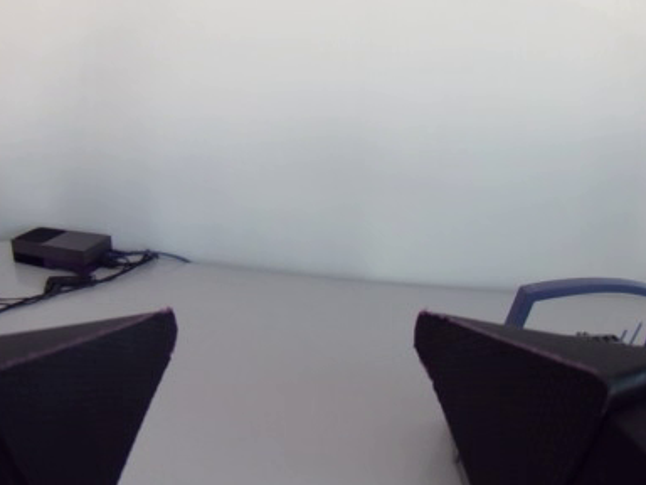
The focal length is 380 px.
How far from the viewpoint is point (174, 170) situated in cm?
77.5

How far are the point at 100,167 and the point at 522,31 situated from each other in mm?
1002

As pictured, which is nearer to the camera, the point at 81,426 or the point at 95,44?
the point at 81,426

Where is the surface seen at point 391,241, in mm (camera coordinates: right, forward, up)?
(143, 790, 1)

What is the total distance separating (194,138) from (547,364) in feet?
2.624

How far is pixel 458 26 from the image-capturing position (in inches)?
25.42

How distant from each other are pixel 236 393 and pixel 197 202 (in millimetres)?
476

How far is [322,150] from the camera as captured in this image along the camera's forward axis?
0.744 meters

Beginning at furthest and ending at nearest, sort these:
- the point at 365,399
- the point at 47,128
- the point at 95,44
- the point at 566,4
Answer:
the point at 47,128 → the point at 95,44 → the point at 566,4 → the point at 365,399

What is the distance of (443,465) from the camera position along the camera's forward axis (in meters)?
0.345

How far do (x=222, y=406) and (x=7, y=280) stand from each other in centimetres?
58.6

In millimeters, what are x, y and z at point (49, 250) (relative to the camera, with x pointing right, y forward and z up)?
(-588, 673, -22)

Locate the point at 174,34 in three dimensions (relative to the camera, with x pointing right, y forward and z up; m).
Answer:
(-0.313, 0.684, 0.445)

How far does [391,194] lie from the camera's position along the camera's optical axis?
0.762 metres

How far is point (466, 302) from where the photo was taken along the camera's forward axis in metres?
0.729

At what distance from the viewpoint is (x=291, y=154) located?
75.1 centimetres

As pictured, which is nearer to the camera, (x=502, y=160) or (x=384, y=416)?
(x=384, y=416)

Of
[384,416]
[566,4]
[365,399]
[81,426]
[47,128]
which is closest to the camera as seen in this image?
[81,426]

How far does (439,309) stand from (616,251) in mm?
531

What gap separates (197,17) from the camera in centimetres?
67.0

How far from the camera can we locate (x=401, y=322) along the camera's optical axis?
644mm

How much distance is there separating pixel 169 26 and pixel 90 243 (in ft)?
1.657

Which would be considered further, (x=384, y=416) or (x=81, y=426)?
(x=384, y=416)
